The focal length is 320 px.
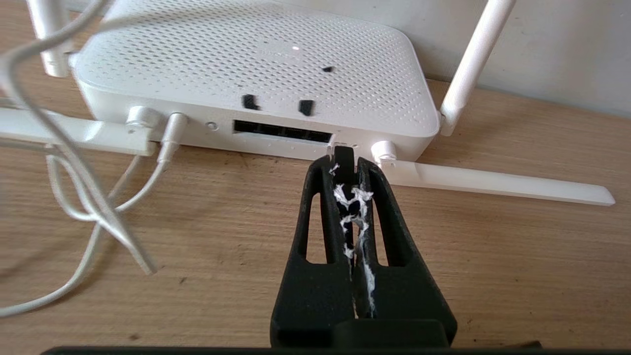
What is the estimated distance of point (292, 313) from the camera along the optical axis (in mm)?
71

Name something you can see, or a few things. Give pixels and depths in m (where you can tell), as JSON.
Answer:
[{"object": "router", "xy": [256, 59], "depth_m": 0.193}, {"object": "black boot", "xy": [343, 153]}]

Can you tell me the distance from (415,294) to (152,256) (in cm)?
12.8

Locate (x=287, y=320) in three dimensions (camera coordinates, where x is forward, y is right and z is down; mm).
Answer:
(69, -6, 30)

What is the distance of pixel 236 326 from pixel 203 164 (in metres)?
0.092

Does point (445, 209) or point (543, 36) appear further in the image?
point (543, 36)

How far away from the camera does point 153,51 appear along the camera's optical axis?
7.02 inches

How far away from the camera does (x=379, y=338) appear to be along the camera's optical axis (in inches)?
2.43

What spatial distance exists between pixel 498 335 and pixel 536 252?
64mm

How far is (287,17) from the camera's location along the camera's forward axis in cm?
22.8

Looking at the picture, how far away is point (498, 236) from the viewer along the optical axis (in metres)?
0.199

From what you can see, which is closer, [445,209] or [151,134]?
[151,134]

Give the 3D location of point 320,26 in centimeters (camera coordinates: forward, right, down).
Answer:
(23.0, 0.3, -11.3)

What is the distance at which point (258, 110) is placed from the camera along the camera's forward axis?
172 millimetres

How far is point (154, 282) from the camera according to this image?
0.146 m

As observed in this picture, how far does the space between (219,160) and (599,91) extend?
373mm

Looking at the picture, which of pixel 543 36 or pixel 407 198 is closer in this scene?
pixel 407 198

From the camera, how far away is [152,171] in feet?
0.584
